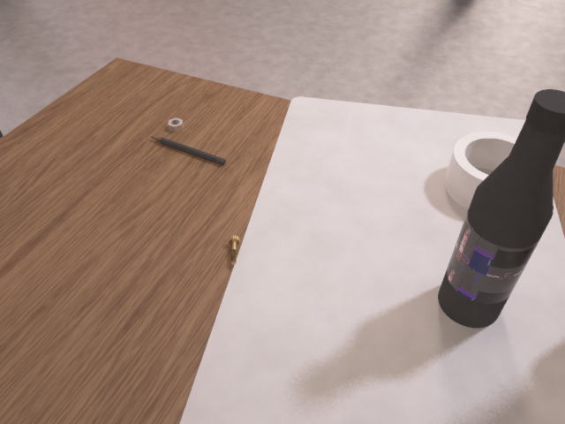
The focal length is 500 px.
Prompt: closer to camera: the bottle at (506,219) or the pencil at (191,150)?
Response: The bottle

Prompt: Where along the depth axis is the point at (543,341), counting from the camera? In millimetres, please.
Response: Around 465 millimeters

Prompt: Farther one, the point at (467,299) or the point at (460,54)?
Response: The point at (460,54)

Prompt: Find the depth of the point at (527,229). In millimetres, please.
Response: Around 379 millimeters

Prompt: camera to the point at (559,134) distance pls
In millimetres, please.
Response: Around 336 millimeters

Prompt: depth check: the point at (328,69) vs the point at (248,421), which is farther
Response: The point at (328,69)

